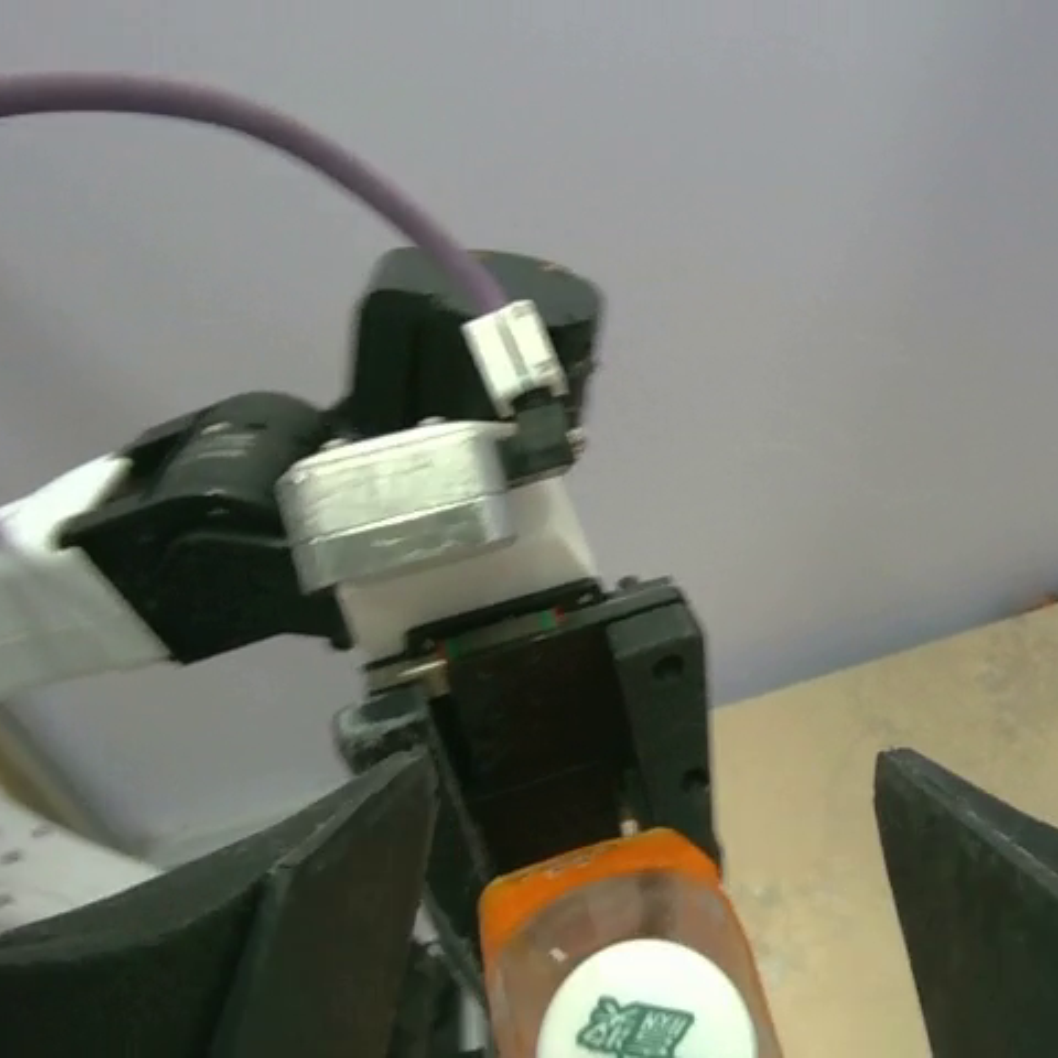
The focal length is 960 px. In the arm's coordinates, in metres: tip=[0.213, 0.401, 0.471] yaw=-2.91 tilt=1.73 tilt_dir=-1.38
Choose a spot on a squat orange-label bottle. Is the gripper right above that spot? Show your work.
Squat orange-label bottle: at (675, 968)
Spot straight below the gripper: (695, 912)
Offset right in the image ≈ 0.000 m
Offset up in the image ≈ -0.024 m
Image right, in the arm's axes = (cos(yaw), sin(yaw)) = (cos(-2.91), sin(-2.91)) = (-0.973, -0.230)
Image up, in the arm's axes = (-sin(yaw), cos(yaw)) = (0.230, -0.973)
Move = offset right * image right + offset up * image up = 0.000 * (-0.973, -0.230) + (-0.024) * (0.230, -0.973) = (-0.006, 0.023) m
New position = tip + move = (0.213, 0.401) + (-0.006, 0.023) = (0.207, 0.424) m
Length of the move = sqrt((-0.006)^2 + 0.023^2) = 0.024 m
Lined up (within 0.02 m)? 0.024 >= 0.02, so no
